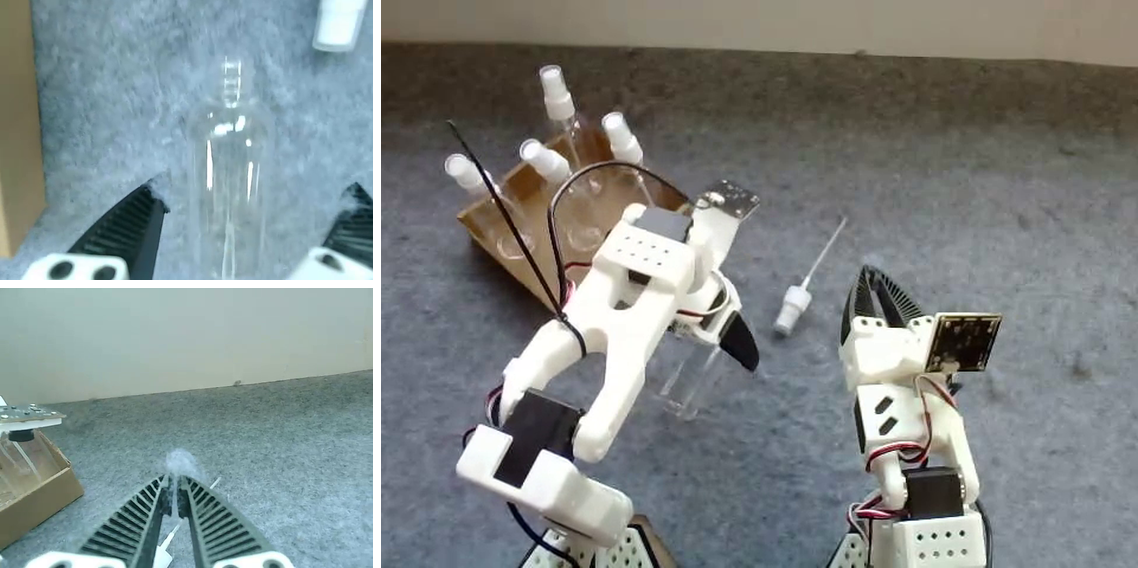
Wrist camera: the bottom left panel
> Distance from camera to the box @ [37, 499]: does it exceed 20 cm? Yes or no?
yes
> Which is closer to the camera if you compare the surface at [209, 313] and the surface at [23, 477]? Answer in a sentence.
The nearer one is the surface at [23, 477].
> If I'm looking through this camera, how far away is the surface at [102, 443], in centimetres? Answer in a sentence.
The camera is 37.5 cm from the surface at [102, 443].
> How far is the surface at [121, 357] from where the picture was taken, in centimetres? Tell me briefly.
Depth: 44.8 cm.
> camera to the surface at [52, 343] distance pls
(Unit: centimetres) Tell me briefly.
44.5 cm, roughly.
> Pick the nearer of the surface at [208, 433] and the surface at [73, 346]. Answer in a sentence.
The surface at [208, 433] sits closer.
